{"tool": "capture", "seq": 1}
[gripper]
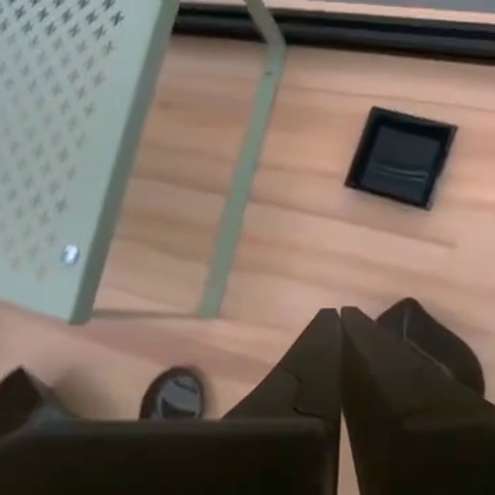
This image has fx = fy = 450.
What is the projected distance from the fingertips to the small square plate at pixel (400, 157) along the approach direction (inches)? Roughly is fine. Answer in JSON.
{"answer_in": 9}

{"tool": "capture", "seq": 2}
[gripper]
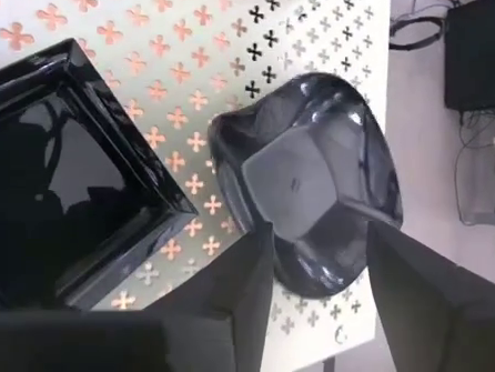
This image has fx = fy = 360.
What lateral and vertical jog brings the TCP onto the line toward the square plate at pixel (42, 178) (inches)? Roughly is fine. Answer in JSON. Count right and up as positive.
{"right_in": -3, "up_in": 1}

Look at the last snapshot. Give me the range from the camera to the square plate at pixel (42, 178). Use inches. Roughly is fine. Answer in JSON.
{"answer_in": 4}

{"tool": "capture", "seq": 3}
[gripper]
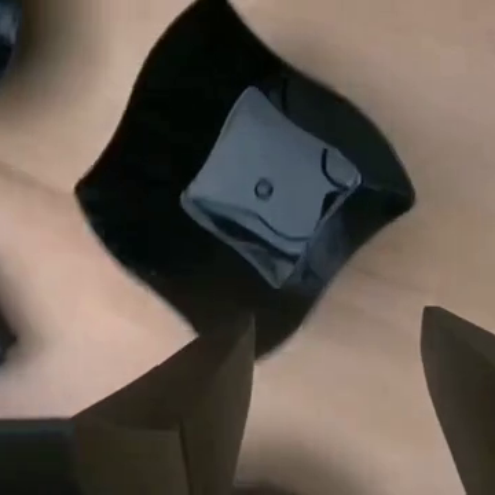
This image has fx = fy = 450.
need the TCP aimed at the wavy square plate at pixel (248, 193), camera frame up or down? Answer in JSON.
{"answer": "up"}

